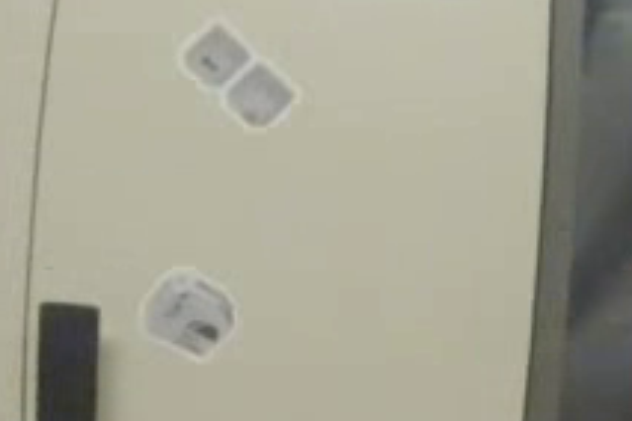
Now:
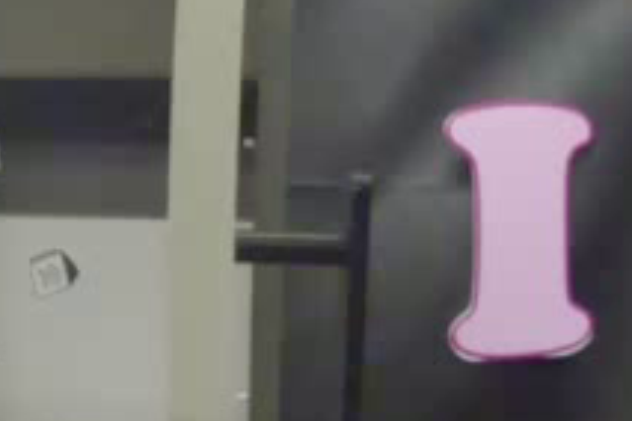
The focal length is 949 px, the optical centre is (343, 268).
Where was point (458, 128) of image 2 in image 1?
out of view
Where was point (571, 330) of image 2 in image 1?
out of view
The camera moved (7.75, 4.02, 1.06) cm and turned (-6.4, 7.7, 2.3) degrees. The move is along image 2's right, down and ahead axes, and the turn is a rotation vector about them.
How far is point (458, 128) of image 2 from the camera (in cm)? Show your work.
Match in image 1: out of view, so can't triangulate
Estimated depth ≈ 104.9 cm
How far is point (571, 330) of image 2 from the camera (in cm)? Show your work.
Match in image 1: out of view, so can't triangulate
Estimated depth ≈ 106.8 cm
